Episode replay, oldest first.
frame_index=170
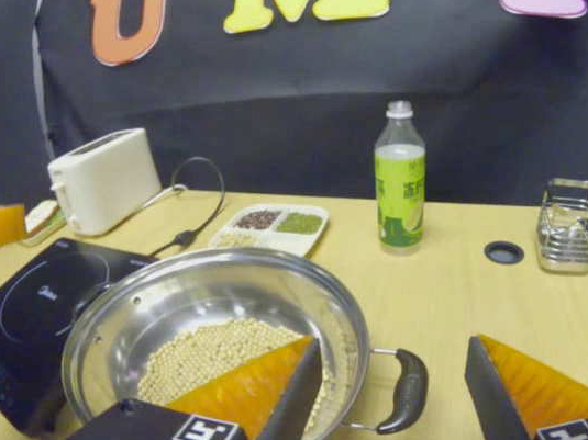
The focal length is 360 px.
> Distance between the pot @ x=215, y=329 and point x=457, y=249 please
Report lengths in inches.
12.8 inches
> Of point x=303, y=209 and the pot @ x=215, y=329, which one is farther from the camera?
point x=303, y=209
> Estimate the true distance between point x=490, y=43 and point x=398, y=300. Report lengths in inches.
20.7 inches
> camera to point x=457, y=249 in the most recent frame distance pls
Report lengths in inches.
17.0 inches
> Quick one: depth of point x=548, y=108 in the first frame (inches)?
19.3 inches
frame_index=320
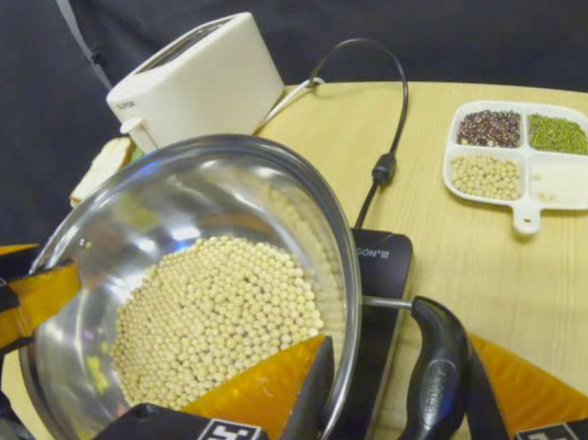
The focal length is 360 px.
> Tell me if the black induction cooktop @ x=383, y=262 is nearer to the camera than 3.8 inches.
no
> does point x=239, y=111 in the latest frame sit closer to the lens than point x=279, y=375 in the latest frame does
no
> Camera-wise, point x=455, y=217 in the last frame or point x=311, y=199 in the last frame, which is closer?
point x=311, y=199 in the last frame
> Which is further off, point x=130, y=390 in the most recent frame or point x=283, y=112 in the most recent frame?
point x=283, y=112 in the most recent frame
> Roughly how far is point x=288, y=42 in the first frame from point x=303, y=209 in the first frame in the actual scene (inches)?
15.2 inches
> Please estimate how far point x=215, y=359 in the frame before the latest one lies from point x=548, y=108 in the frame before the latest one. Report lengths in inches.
27.0 inches
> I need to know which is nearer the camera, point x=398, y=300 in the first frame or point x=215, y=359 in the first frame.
point x=215, y=359 in the first frame
